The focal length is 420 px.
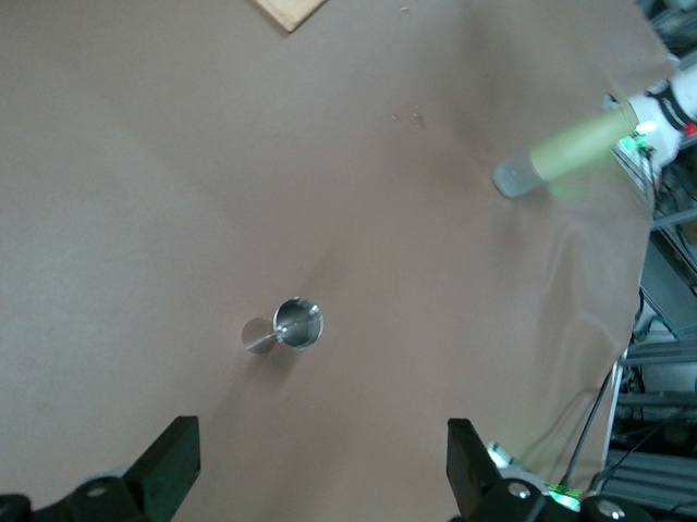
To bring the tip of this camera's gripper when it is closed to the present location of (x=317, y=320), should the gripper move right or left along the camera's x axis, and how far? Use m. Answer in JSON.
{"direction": "left", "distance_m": 0.025}

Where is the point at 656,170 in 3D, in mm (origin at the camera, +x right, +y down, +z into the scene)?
(843, -265, 1160)

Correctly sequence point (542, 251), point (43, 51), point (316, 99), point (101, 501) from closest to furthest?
1. point (101, 501)
2. point (43, 51)
3. point (316, 99)
4. point (542, 251)

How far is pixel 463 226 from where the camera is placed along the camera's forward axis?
2.324 ft

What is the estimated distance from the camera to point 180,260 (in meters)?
0.46

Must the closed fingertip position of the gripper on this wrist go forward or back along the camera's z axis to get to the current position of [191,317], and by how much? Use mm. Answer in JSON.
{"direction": "forward", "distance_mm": 286}

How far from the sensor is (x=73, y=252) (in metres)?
0.41

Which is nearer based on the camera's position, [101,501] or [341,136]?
[101,501]

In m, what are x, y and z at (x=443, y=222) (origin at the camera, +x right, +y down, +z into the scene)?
(0.149, -0.070, 0.688)

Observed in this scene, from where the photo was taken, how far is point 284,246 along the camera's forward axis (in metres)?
0.53

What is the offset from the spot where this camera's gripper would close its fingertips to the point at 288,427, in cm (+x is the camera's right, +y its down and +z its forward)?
(-6.2, 12.0, 30.7)

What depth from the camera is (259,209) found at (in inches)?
20.62

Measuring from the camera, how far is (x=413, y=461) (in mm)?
543

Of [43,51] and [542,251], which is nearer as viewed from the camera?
[43,51]

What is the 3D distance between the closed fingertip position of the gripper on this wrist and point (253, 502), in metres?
0.34

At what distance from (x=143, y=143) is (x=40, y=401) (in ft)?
0.92

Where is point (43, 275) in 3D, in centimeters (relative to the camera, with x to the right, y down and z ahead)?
(-28.9, 1.0, 39.1)

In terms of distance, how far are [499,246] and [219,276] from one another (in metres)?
0.49

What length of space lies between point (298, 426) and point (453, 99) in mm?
634

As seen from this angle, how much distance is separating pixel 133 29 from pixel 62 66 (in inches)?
3.89

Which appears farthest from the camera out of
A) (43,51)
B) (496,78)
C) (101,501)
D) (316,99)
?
(496,78)

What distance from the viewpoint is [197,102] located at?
516 mm

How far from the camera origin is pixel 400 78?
723 millimetres

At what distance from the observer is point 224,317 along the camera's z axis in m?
0.47

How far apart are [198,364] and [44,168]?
0.815ft

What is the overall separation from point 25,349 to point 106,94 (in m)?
0.28

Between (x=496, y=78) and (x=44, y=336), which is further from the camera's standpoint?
(x=496, y=78)
